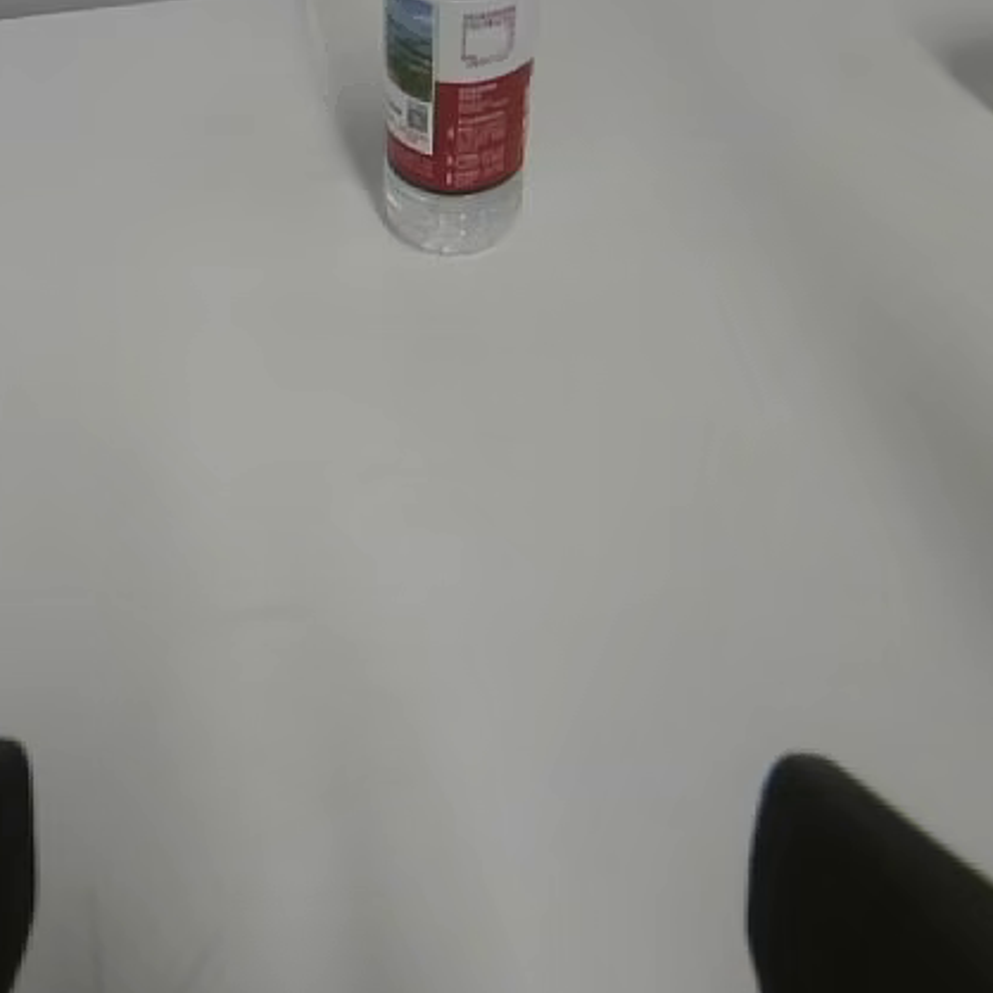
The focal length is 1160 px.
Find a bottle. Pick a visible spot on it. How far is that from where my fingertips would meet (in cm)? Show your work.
Where the fingertips would meet: pixel (408, 838), depth ~ 12.0 cm
Bottle: pixel (464, 20), depth ~ 41.6 cm
Ahead = object depth - fingertip depth = 41.6 - 12.0 = 29.6 cm
Right of the fingertips ~ 2.6 cm
Down from the fingertips ~ -20.3 cm
Distance = sqrt(ahead**2 + right**2 + down**2) = sqrt(29.6**2 + 2.6**2 + (-20.3)**2) = 36.0 cm
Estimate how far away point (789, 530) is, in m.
0.409
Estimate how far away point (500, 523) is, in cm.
41.4
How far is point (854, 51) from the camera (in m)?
0.609
